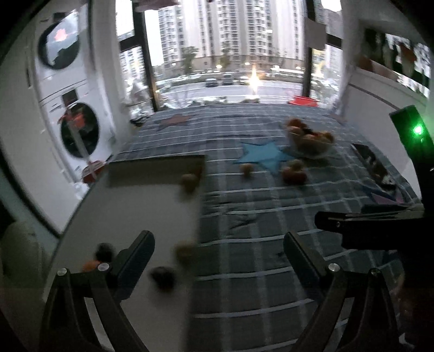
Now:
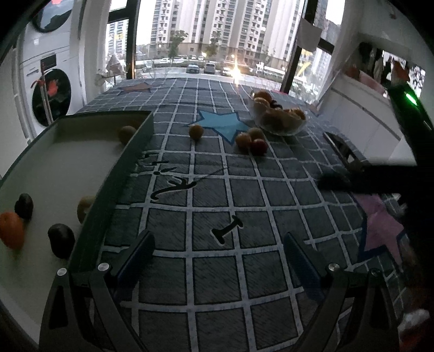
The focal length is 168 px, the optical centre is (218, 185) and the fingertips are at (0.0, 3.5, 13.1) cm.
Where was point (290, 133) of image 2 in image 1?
[322, 155]
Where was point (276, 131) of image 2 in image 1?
[311, 156]
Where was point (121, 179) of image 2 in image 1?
[197, 223]
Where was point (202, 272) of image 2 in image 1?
[270, 285]
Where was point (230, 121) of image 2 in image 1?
[270, 151]
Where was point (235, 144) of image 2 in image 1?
[280, 177]
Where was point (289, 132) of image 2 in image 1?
[322, 154]
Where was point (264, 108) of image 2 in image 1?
[298, 137]
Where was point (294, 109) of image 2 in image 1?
[324, 133]
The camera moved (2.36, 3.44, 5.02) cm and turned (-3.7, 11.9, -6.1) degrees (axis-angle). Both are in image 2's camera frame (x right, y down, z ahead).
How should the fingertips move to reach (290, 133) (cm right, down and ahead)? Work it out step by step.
In image 1: (322, 155)
Lens distortion: too large to triangulate
Depth by eye ≈ 27.9 cm
Right of the camera ≈ 13.2 cm
Down from the camera ≈ -9.6 cm
Offset = (right, down, depth) − fingertips = (13.2, -9.6, 27.9) − (0.0, 3.5, 13.1) = (13.2, -13.1, 14.8) cm
Between the fingers? no
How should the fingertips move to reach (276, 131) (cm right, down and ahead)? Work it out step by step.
In image 1: (311, 156)
Lens distortion: too large to triangulate
Depth by eye ≈ 27.8 cm
Right of the camera ≈ 10.4 cm
Down from the camera ≈ -9.6 cm
Offset = (right, down, depth) − fingertips = (10.4, -9.6, 27.8) − (0.0, 3.5, 13.1) = (10.4, -13.1, 14.7) cm
Between the fingers? no
